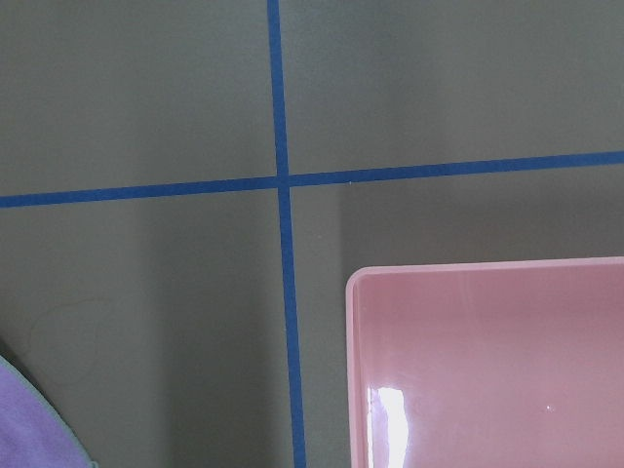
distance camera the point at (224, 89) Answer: 38.7 centimeters
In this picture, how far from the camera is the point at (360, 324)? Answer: 37.2 centimeters
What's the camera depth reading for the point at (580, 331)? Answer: 36.4 centimeters
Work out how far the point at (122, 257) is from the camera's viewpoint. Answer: 38.9 centimeters
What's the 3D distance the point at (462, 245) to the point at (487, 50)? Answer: 16.4 centimeters
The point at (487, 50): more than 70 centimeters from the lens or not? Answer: nope
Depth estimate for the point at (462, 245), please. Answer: 37.3 centimeters
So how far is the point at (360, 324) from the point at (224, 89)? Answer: 23.0 centimeters
